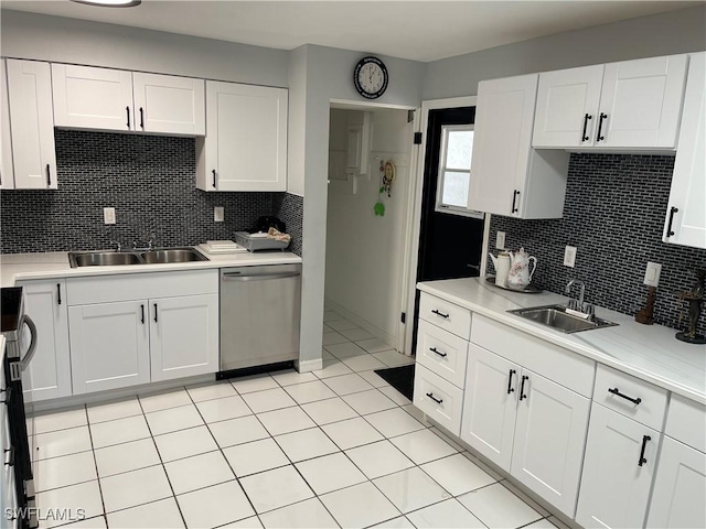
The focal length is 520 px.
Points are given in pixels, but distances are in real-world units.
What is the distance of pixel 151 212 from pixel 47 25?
4.28ft

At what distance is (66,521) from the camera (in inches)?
89.7

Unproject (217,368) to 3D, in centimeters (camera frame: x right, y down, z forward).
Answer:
(-95, 73, 367)

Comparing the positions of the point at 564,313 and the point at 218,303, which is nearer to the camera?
the point at 564,313

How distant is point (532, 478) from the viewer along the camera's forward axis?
2.47 m

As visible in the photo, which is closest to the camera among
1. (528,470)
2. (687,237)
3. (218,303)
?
(687,237)

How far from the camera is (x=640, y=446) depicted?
1986mm

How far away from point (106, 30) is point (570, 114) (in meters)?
2.75

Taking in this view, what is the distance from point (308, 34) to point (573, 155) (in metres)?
1.75

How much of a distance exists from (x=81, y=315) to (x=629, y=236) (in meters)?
3.13

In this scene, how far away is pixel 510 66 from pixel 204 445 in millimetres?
2894

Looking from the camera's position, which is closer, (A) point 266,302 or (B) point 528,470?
(B) point 528,470

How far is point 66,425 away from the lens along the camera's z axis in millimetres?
3047

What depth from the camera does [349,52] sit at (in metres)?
3.61

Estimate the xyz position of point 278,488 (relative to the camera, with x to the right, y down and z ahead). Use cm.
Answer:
(-37, 111, 258)

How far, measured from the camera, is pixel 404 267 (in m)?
4.29

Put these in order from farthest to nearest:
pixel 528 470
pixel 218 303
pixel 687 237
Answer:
pixel 218 303, pixel 528 470, pixel 687 237

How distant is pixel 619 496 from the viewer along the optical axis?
208cm

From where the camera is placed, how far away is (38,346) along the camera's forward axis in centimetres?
305

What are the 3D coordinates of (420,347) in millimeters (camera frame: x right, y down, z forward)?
(418, 513, 3211)

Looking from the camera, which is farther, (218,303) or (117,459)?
(218,303)

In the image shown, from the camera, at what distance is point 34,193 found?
342 centimetres

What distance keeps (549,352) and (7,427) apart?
7.12 feet
